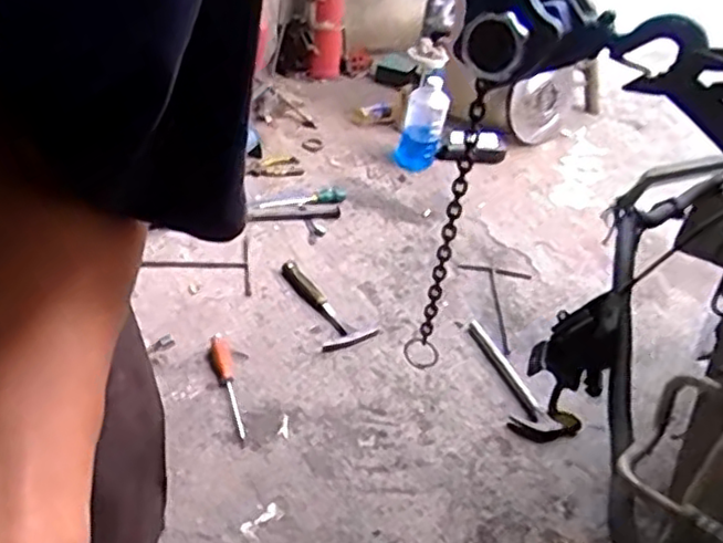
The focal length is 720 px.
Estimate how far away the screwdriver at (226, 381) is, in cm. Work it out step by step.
Edge pixels: (218, 336), (239, 442)
True size parallel to the image plane ≈ 21.6 cm
Size in pixels = √((239 − 218)² + (442 − 336)²) = 108 px
Depth = focal length × true size / size in pixels = 720 × 21.6 / 108 = 144.0 cm
